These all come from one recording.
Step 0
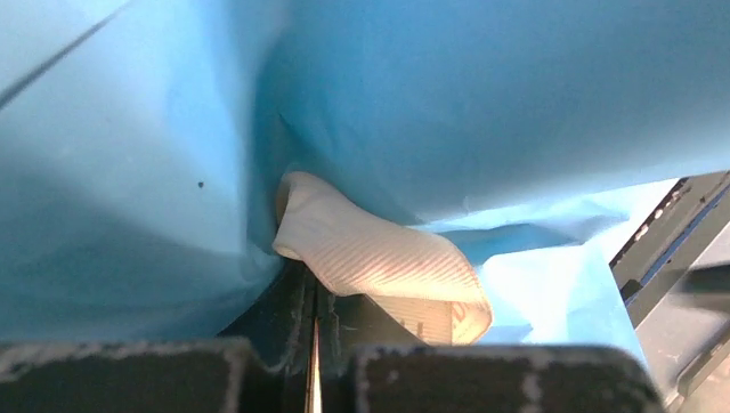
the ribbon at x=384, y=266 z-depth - 11.5cm.
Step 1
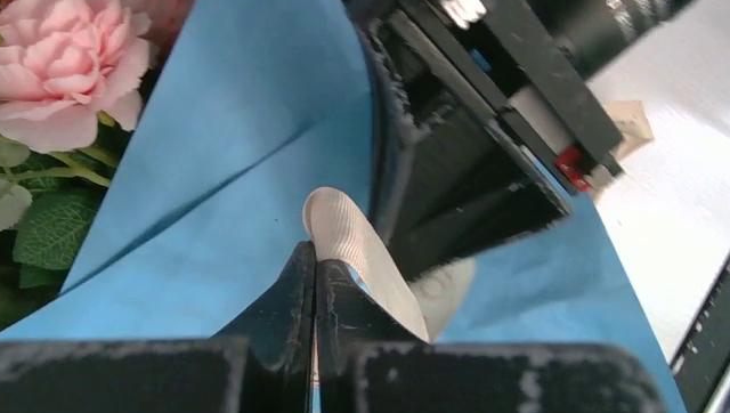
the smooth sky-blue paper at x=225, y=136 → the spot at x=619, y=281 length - 18.8cm.
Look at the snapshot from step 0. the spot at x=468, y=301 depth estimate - 13.2cm.
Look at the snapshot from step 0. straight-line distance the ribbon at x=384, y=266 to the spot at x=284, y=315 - 3.3cm.
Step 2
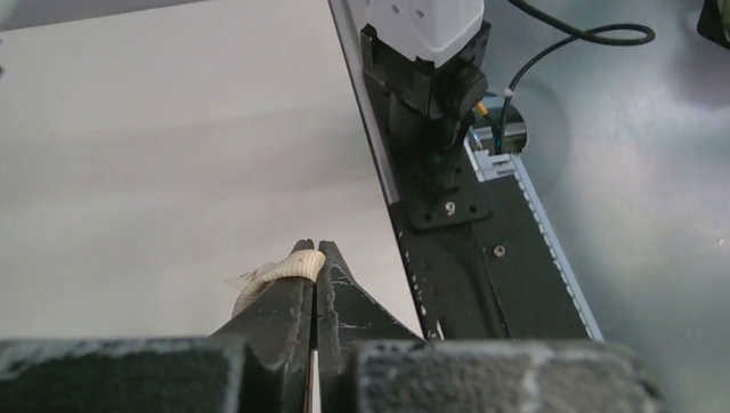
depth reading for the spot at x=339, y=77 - 51.2cm.
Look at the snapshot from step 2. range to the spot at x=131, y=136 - 46.2cm.
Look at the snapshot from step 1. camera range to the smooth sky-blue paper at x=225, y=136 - 19.7cm.
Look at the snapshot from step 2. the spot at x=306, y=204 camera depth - 43.7cm.
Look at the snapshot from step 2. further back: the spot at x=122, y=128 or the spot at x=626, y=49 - The spot at x=626, y=49.
